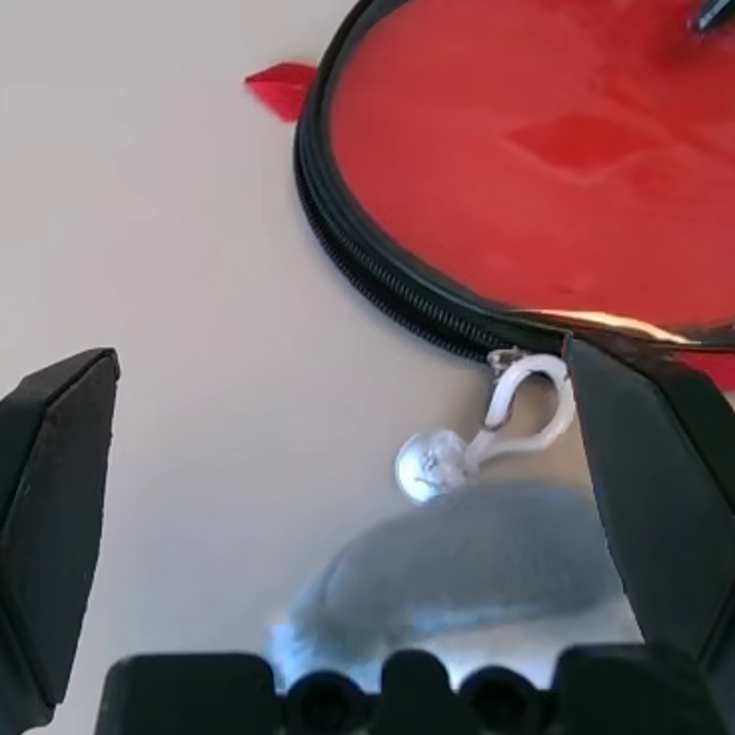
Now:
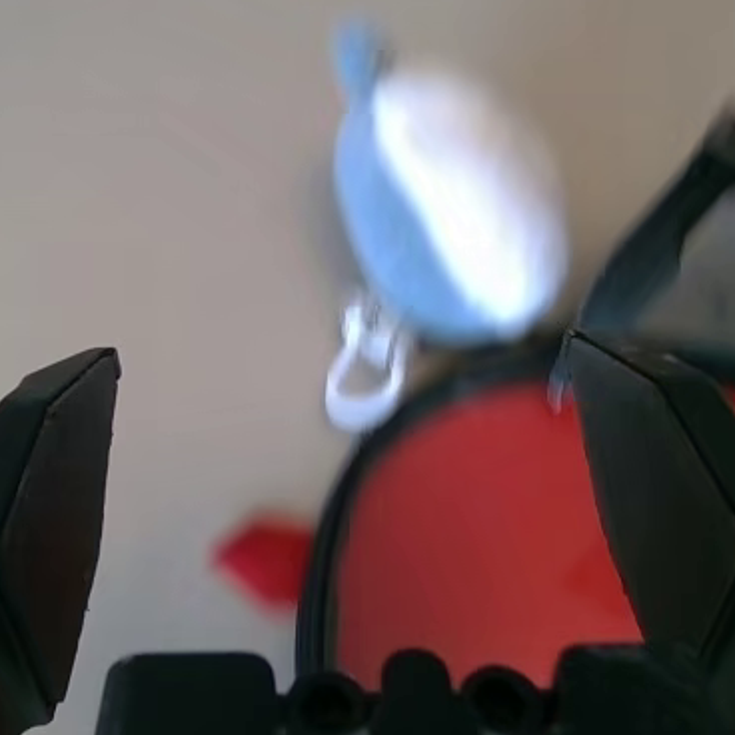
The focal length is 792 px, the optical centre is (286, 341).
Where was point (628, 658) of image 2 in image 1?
on the gripper
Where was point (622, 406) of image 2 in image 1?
on the gripper
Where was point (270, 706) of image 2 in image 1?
on the gripper
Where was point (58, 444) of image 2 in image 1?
on the gripper
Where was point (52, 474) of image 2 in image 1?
on the gripper
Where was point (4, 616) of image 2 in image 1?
on the gripper
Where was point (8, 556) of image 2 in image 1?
on the gripper
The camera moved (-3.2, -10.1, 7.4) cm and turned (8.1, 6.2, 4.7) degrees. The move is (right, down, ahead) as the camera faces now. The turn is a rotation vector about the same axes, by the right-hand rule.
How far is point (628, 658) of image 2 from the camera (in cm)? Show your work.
Same point in image 1: it moves with the camera, so can't triangulate
Depth ≈ 6.3 cm
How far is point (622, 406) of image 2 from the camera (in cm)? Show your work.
Same point in image 1: it moves with the camera, so can't triangulate
Depth ≈ 10.9 cm
